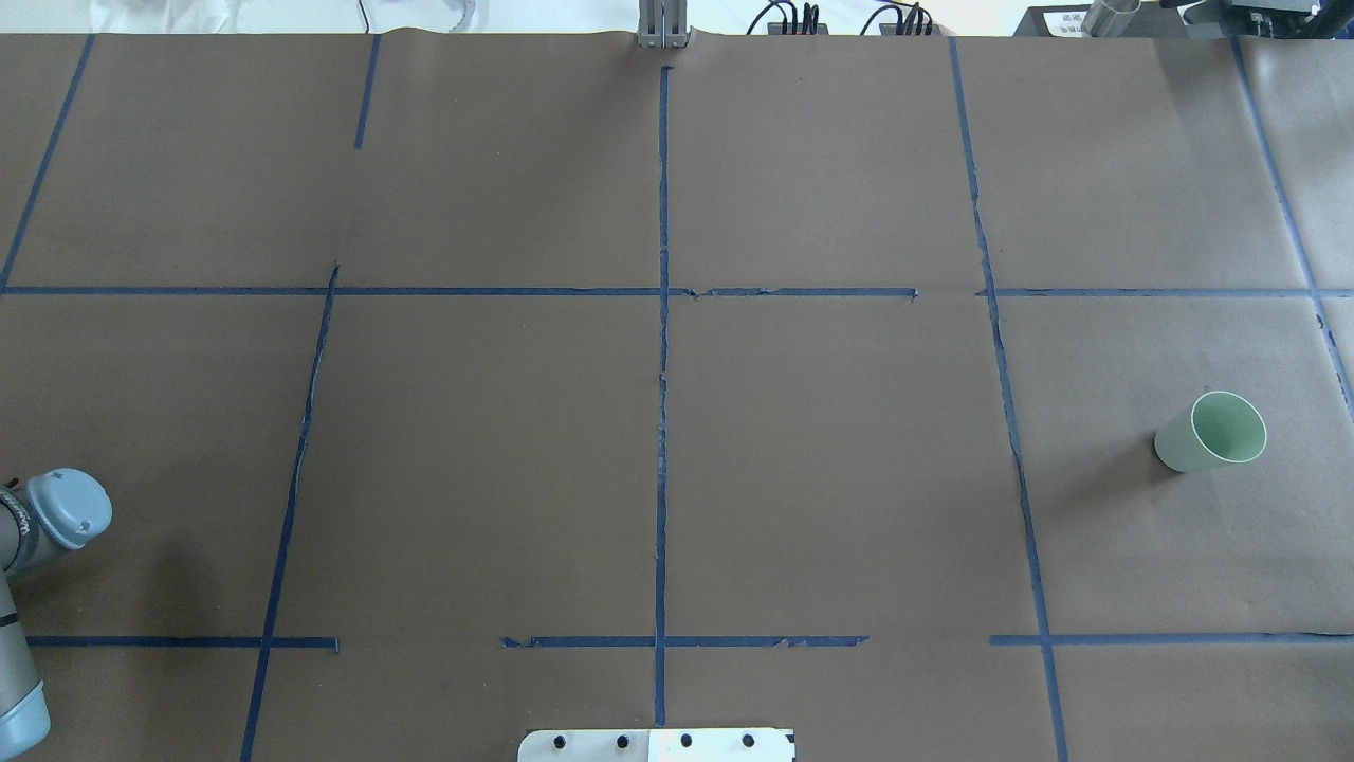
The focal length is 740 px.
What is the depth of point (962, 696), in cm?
73.9
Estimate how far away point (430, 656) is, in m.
0.75
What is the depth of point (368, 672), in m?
0.74
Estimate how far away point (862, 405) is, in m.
0.85
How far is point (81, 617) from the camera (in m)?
0.76
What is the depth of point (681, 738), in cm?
70.9
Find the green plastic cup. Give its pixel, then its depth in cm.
(1176, 447), 79.0 cm
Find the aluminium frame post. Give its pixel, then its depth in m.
(661, 23), 0.990 m
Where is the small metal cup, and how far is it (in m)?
(1100, 20), 1.077 m
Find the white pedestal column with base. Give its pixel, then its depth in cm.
(601, 744), 71.0 cm
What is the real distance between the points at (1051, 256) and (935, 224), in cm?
14.7
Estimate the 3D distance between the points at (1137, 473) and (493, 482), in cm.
71.5
